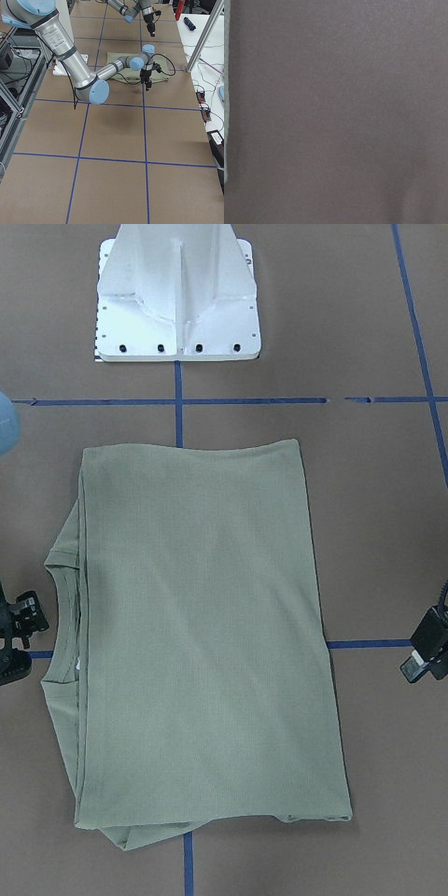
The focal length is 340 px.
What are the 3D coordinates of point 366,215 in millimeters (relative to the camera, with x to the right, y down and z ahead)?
(16, 55, 185)

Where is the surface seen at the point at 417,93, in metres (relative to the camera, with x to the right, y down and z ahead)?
(0.044, -0.010, 0.191)

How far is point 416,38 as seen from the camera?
19.0 centimetres

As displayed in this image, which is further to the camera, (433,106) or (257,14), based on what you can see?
(433,106)

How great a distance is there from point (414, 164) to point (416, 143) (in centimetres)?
1.1

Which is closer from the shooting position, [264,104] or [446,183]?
[264,104]

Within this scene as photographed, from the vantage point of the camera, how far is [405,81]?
0.621 ft

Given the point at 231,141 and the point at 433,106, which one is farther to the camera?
the point at 433,106

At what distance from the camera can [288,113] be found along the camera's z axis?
0.566ft

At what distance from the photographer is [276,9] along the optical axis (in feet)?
0.559

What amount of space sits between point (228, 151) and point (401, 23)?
114 mm

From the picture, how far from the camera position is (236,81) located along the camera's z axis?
16.6 centimetres

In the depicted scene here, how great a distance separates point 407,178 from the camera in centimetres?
19.0

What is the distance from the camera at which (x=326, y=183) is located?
0.179 m

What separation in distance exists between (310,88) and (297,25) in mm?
33

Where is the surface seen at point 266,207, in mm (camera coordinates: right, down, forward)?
(-35, 48, 170)

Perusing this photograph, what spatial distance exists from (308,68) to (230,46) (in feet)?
0.132

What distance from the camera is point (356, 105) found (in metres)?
0.182

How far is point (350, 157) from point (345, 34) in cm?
6.5

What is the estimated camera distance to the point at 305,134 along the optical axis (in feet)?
0.575

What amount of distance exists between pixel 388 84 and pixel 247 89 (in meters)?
0.075
